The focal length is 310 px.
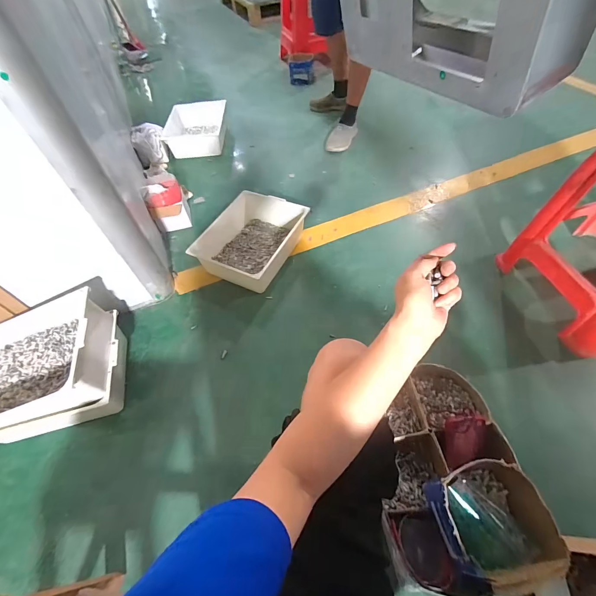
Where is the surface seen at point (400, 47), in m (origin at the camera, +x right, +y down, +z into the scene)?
(0.157, -0.384, 0.480)

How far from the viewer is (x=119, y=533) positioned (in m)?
0.665

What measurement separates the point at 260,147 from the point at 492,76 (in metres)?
1.445

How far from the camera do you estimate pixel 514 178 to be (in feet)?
4.095

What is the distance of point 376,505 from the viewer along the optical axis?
0.379 meters

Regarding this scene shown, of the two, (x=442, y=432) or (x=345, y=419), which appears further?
(x=442, y=432)

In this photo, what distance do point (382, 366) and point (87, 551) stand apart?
30.39 inches

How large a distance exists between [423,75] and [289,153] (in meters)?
1.214

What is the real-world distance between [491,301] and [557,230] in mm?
415

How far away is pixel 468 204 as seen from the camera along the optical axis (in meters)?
1.213

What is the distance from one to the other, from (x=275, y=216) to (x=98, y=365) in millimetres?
757

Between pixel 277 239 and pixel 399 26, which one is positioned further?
pixel 277 239

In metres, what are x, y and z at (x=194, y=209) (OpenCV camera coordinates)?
(-0.441, -0.378, 1.332)

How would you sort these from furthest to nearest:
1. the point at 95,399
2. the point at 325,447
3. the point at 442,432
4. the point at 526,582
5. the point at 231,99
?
the point at 231,99
the point at 95,399
the point at 442,432
the point at 526,582
the point at 325,447

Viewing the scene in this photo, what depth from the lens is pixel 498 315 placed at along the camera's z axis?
927 mm

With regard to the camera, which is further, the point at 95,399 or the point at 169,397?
the point at 169,397

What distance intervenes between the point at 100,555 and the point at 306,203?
1229 millimetres

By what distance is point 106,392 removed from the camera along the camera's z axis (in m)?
0.757

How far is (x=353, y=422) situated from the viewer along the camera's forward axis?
329mm

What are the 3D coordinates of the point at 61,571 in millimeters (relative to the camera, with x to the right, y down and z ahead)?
(-485, 562, 642)

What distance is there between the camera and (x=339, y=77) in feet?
5.148

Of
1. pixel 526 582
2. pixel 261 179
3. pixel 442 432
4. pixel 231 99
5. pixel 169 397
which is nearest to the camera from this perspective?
pixel 526 582

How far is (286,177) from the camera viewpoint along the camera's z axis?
143.7 centimetres
